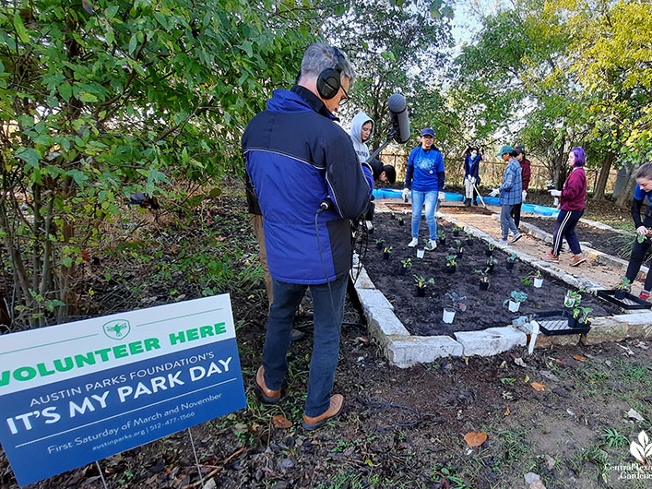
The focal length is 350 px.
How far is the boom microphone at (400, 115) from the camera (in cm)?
257.2
